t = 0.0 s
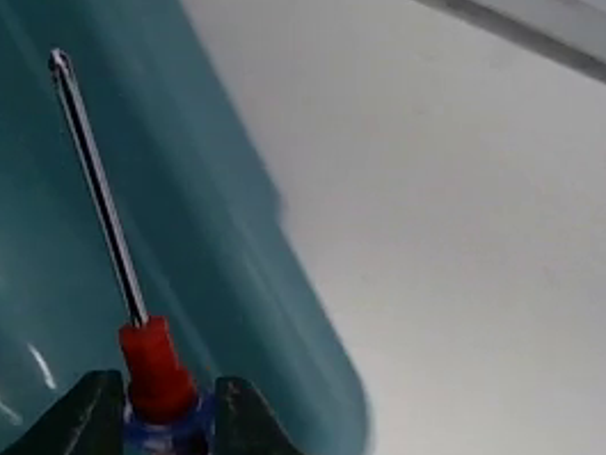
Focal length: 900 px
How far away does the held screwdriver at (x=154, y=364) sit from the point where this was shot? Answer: 13.5 cm.
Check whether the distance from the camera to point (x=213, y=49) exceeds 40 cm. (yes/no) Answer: No.
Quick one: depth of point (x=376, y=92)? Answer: 33.9 cm.
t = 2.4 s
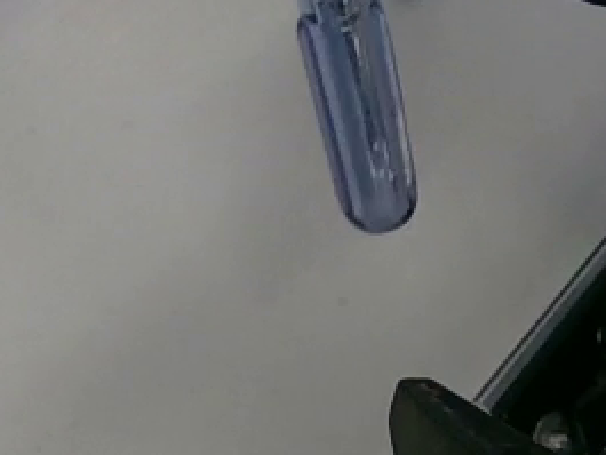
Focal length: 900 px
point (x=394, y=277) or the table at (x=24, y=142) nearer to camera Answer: The table at (x=24, y=142).
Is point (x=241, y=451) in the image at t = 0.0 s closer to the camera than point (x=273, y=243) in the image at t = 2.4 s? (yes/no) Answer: Yes.
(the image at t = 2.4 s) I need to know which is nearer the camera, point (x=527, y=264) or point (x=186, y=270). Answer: Point (x=186, y=270).
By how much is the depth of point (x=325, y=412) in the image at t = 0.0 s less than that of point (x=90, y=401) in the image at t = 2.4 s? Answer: 13.0 cm.
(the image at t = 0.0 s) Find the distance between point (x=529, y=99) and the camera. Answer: 37.7 cm.
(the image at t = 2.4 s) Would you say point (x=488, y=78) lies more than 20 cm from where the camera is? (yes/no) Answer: Yes.
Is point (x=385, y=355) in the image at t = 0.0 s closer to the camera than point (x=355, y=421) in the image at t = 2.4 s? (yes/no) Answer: Yes.
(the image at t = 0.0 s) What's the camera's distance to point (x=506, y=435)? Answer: 38.0 cm.
